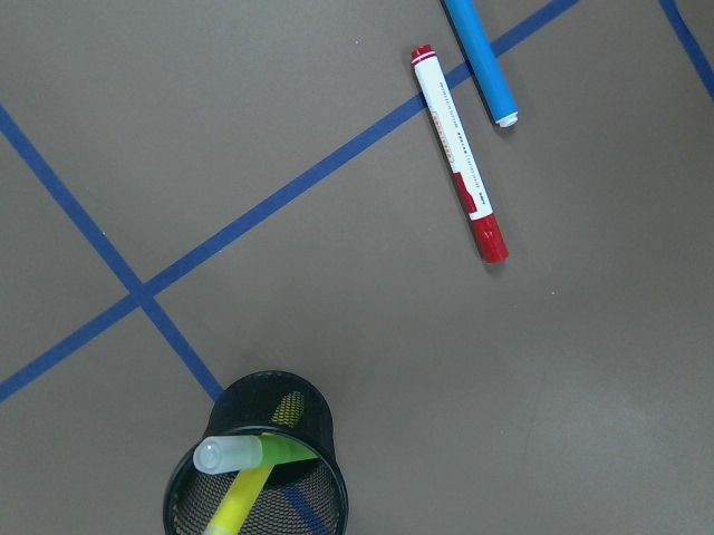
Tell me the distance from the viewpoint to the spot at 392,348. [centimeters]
34.6 centimeters

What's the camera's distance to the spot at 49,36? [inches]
12.1 inches

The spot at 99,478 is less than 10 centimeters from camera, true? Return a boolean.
false

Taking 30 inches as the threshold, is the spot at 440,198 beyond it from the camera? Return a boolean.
false

